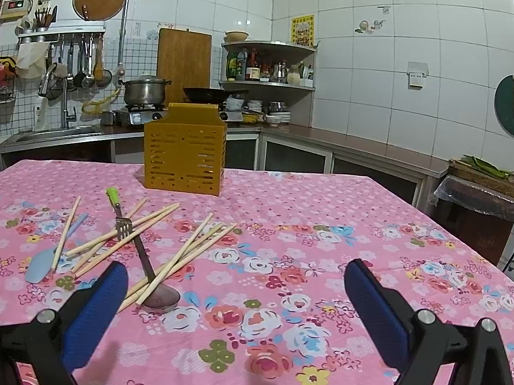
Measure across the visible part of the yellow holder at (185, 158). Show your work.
True size ≈ 15.6 cm
Opposite edges: (144, 146), (225, 150)
Size in the image = √((225 − 144)² + (150 − 146)²) = 81 px
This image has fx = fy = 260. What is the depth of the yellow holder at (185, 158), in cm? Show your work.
Depth = focal length × true size ÷ size in the image = 260 × 15.6 ÷ 81 = 50.1 cm
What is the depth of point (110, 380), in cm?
13.2
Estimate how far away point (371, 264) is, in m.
0.294
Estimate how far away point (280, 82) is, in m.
1.848
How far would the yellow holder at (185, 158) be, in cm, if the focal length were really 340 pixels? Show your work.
Depth = focal length × true size ÷ size in the image = 340 × 15.6 ÷ 81 = 65.5 cm
